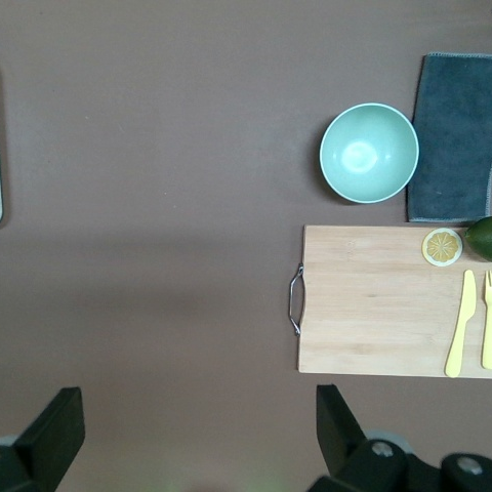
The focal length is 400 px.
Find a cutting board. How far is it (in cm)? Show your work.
Location: (380, 308)
Edges: (408, 376), (413, 226)
Apparent size = √((413 − 408)² + (376 − 226)²) = 150 px
True size ≈ 23.9 cm
Distance = focal length × true size ÷ apparent size = 400 × 23.9 ÷ 150 = 63.7 cm
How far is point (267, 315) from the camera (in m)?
0.631
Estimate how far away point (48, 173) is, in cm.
61.2
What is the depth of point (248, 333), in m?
0.637
